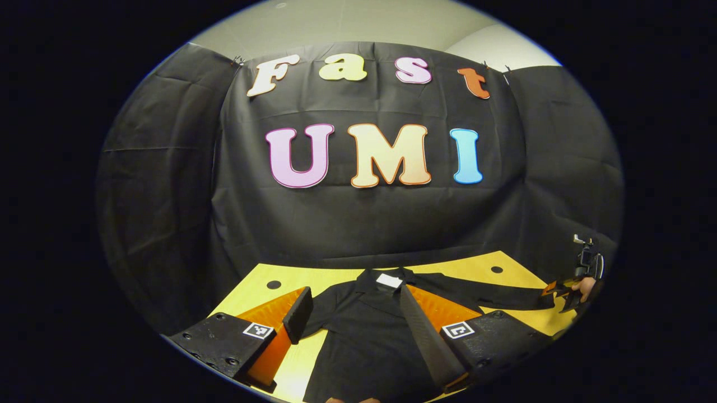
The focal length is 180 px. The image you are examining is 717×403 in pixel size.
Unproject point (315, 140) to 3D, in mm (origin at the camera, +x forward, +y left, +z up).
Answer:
(690, 181, 305)

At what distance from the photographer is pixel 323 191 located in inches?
28.91

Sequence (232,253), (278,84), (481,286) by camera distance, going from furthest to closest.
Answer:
(232,253)
(278,84)
(481,286)

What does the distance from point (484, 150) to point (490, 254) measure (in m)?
0.587

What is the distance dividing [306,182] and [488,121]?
1.028 m

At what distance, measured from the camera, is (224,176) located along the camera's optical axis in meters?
0.702

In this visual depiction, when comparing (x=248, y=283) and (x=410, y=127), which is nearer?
(x=248, y=283)

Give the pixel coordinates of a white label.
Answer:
(389, 280)

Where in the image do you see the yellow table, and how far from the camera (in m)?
(255,291), 0.464 m

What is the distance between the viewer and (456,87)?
639mm

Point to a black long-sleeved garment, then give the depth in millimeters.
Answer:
[358, 330], 323 millimeters

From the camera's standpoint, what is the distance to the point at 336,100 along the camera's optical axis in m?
0.667

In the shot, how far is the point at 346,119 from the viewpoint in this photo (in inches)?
26.98

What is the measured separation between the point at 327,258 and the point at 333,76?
1.017 m

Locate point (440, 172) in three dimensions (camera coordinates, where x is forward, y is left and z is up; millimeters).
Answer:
(736, -374, 164)

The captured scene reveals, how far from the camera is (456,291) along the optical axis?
1.370ft

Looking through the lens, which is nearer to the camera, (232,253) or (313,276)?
(313,276)

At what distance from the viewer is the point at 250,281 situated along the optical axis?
0.518 metres

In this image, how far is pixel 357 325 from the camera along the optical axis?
34.3 cm

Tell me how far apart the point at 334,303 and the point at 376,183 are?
53.9cm
